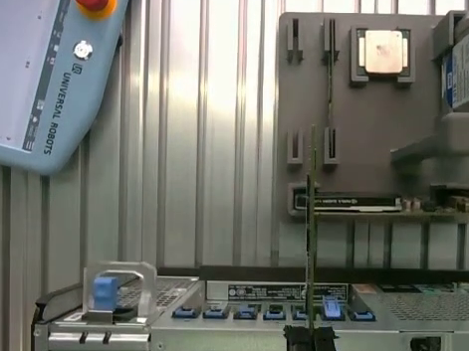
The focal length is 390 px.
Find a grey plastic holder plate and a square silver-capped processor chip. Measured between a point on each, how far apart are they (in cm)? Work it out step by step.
Grey plastic holder plate: at (381, 116), depth: about 40.5 cm
Square silver-capped processor chip: at (384, 53), depth: about 39.1 cm
Offset in the image plane: about 6.0 cm
Depth offset = 40.5 - 39.1 = 1.4 cm
Total distance = sqrt(offset in the image plane^2 + depth offset^2) = sqrt(6.0^2 + 1.4^2) = 6.2 cm
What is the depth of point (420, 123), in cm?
40.8
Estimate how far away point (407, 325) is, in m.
0.258
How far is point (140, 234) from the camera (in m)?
0.406
